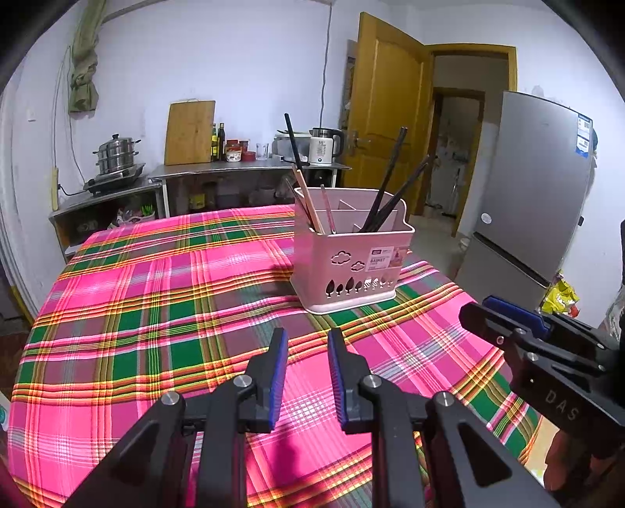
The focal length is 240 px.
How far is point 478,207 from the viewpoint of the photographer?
7.720ft

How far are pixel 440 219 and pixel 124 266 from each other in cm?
386.0

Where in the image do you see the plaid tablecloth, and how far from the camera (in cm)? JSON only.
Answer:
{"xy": [156, 313], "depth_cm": 27.4}

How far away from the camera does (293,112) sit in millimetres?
1493

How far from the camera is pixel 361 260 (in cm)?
29.1

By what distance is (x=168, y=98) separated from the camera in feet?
3.49

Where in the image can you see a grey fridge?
(535, 195)

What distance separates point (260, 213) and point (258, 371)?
58.1cm

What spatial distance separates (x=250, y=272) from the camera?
372 millimetres

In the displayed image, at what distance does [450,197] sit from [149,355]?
433.9 cm

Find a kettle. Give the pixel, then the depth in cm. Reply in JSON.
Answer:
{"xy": [326, 146], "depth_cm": 128.9}

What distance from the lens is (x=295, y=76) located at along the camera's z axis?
1.33 metres

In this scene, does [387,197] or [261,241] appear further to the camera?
[261,241]

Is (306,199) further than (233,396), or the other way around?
(306,199)

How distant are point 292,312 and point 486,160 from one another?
3075 mm

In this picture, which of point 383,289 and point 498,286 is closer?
point 383,289

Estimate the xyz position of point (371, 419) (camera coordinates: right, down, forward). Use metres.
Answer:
(0.019, 0.046, 0.064)

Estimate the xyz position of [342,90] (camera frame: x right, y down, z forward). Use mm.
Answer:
(265, -1478, 1514)

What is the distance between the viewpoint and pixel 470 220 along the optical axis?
2512 mm

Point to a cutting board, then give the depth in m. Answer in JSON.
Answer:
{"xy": [190, 133], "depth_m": 1.228}

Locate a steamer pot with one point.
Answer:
(115,154)

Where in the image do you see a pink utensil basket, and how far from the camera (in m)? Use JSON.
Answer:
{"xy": [352, 269], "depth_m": 0.295}

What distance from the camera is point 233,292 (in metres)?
0.33
